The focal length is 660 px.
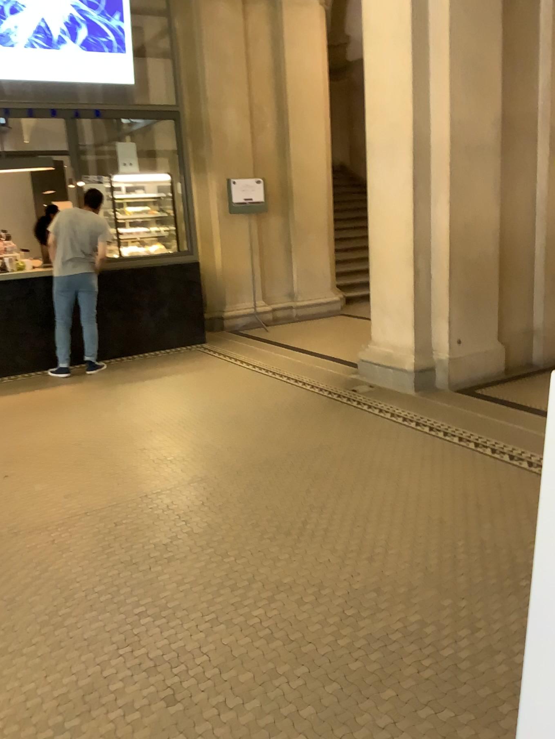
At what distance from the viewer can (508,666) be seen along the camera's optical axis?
2.02 m

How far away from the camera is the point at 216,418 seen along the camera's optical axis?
15.2 ft

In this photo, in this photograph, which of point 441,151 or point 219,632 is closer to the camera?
point 219,632

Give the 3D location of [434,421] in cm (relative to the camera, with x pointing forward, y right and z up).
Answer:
(425, 102, -34)

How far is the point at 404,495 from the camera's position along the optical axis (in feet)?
10.7

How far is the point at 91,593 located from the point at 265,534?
0.78 meters

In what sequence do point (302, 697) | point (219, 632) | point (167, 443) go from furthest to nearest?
point (167, 443), point (219, 632), point (302, 697)

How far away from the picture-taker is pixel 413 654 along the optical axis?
6.93ft

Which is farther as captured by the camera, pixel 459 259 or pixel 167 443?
pixel 459 259

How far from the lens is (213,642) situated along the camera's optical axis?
7.36 ft

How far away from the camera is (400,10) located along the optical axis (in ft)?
14.9

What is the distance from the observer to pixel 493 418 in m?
4.23

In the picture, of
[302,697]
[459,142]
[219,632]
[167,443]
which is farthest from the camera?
[459,142]

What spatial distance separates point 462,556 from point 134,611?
1302mm

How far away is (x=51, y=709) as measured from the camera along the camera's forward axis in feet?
6.53

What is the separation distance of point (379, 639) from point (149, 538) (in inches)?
48.0

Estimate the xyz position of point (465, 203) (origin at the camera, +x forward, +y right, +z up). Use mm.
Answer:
(4726, 1357, 1196)

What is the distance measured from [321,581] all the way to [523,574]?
0.78m

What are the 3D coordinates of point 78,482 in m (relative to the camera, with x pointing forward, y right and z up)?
(3.66, -1.10, -0.63)

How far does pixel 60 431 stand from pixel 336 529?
2.44 metres

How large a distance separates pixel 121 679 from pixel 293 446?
2080 mm

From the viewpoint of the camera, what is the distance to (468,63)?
4.50m
